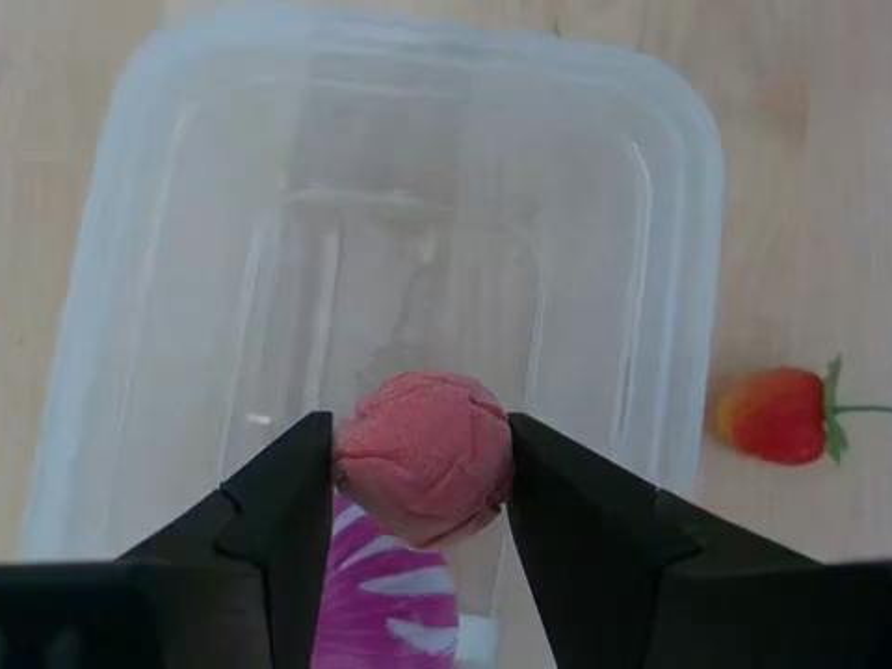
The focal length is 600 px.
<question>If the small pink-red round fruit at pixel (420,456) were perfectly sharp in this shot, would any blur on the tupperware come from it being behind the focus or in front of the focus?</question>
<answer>behind the focus</answer>
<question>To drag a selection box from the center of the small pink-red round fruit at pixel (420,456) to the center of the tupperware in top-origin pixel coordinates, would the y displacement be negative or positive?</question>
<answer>negative</answer>
